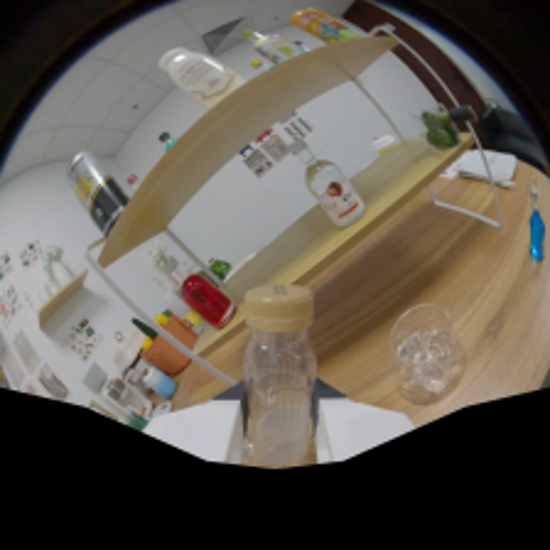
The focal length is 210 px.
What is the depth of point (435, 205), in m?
0.35
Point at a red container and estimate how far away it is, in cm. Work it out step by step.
Position in the image: (209, 298)
Opposite edges: (195, 311), (218, 288)
Span in the image = sqrt((218 - 195)^2 + (311 - 288)^2) = 33 px
Physical span ≈ 3.7 cm
Depth = focal length * physical span / span in the image = 210 * 3.7 / 33 = 23.5 cm
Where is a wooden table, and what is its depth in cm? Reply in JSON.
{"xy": [406, 288], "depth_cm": 28.9}
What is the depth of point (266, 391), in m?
0.10
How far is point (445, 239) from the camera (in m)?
0.28
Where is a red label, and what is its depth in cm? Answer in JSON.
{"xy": [335, 197], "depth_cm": 18.5}
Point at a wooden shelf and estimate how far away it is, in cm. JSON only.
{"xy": [263, 116], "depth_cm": 22.2}
